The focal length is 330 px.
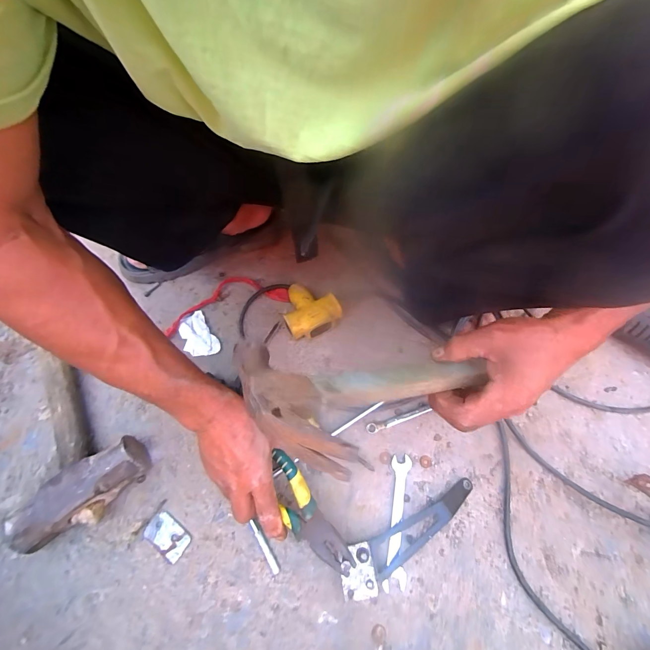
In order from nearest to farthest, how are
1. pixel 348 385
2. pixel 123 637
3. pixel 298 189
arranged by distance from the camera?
pixel 348 385 → pixel 123 637 → pixel 298 189

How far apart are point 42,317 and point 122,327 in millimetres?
54

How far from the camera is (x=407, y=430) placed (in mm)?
454

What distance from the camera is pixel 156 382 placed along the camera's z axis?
1.015ft

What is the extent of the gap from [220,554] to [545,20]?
1.709ft

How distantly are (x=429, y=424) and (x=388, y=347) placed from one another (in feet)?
0.41

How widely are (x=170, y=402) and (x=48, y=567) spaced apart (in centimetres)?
27.5

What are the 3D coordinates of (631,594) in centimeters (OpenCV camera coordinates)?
(34.0, 29.8, 36.5)

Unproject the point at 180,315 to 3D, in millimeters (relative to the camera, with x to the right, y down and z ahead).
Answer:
(-229, -15, 525)

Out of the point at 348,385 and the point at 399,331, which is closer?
the point at 348,385

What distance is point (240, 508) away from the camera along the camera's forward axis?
14.68 inches

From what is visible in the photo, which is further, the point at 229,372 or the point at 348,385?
the point at 229,372

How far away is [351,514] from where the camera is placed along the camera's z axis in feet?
1.33

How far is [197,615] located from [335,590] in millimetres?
153

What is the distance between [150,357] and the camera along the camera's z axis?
303mm

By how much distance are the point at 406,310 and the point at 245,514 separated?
359mm

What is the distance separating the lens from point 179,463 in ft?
1.43

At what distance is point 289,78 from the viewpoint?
20.3cm

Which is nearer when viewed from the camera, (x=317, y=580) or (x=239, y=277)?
(x=317, y=580)

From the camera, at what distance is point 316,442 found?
0.657 ft

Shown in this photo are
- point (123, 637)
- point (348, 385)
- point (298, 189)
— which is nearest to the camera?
point (348, 385)

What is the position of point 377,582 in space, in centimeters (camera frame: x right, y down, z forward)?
(5.8, 28.3, 36.3)

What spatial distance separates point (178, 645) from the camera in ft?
1.15
